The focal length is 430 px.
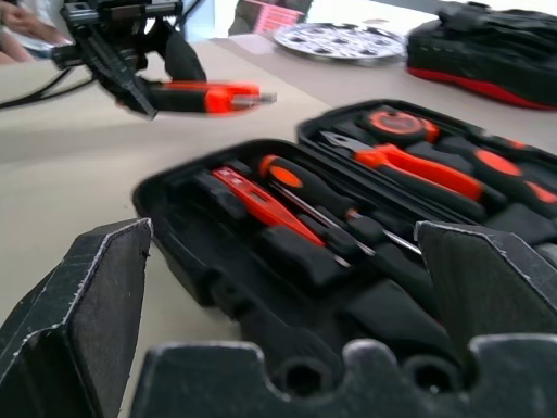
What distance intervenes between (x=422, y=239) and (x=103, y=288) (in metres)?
0.07

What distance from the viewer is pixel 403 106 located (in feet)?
1.37

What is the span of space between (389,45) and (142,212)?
565 millimetres

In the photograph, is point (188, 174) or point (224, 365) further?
point (188, 174)

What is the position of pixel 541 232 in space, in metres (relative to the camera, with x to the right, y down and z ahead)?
(0.156, 0.014, 0.262)

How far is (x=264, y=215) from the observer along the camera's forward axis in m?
0.26

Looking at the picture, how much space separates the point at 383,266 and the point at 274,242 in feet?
0.20

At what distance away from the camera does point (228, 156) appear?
32.0cm

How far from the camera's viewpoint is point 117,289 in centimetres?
7.5

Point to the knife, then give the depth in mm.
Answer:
[201,96], 264 mm

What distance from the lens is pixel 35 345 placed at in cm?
5.5

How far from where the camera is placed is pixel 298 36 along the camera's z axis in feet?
2.34

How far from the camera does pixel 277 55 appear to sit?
2.113 ft

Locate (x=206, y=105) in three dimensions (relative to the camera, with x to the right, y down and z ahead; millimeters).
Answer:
(-44, -64, 266)

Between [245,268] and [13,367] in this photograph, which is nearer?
[13,367]

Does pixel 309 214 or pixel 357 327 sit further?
pixel 309 214

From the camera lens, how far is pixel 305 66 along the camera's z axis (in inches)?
23.78

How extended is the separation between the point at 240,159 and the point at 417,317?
180 millimetres
